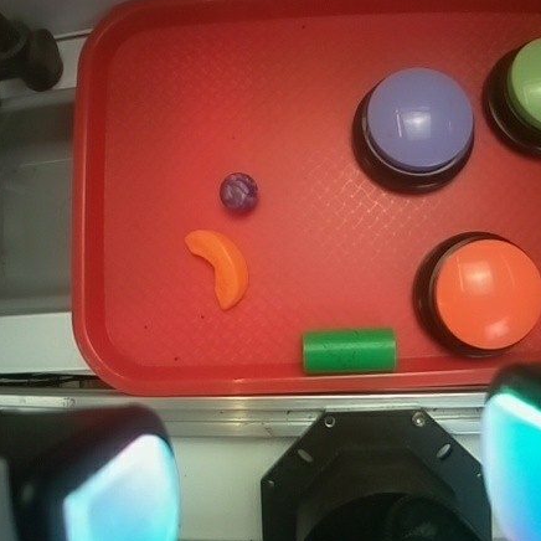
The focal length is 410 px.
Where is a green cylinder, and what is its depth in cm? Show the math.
Location: (349, 351)
Endpoints: (302, 353), (395, 349)
Size in pixels = √((395 − 302)² + (353 − 349)²) = 93 px
Physical size ≈ 5.9 cm
Distance from the camera = focal length × physical size / size in pixels = 410 × 5.9 / 93 = 26.0 cm
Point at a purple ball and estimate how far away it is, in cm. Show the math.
Location: (241, 191)
Endpoints: (239, 173), (239, 214)
Size in pixels = 214 − 173 = 41 px
Physical size ≈ 2.8 cm
Distance from the camera = focal length × physical size / size in pixels = 410 × 2.8 / 41 = 28.0 cm
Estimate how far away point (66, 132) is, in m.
0.301
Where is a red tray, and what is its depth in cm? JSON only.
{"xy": [326, 29], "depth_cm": 30.2}
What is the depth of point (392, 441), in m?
0.259
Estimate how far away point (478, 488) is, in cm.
25.8
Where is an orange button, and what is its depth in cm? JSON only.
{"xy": [489, 293], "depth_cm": 25.2}
